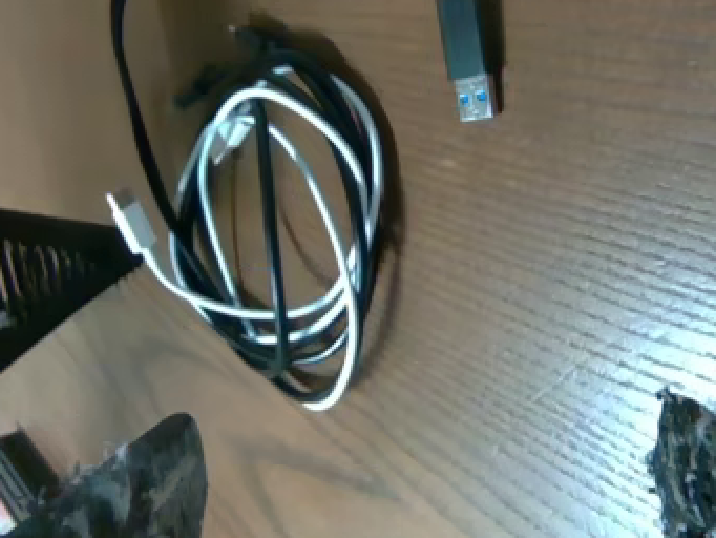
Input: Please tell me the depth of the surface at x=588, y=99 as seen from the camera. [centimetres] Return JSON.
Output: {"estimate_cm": 17.0}
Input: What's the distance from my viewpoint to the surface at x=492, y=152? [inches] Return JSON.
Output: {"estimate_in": 7.7}
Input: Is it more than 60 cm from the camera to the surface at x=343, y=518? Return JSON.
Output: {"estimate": false}
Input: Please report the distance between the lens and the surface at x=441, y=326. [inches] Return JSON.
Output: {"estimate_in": 8.8}
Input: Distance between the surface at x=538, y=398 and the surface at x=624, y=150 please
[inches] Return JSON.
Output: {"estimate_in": 3.0}
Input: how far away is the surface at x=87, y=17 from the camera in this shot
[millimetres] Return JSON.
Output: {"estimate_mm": 388}
